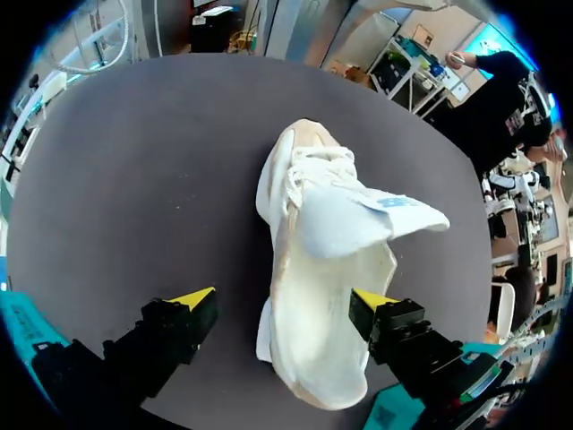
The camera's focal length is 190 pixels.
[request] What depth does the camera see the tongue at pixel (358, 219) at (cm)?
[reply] 7.0 centimetres
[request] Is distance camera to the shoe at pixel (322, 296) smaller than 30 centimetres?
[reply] yes
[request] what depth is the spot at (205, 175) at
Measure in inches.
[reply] 8.3 inches
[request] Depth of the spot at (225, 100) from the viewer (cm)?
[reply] 24.8 centimetres
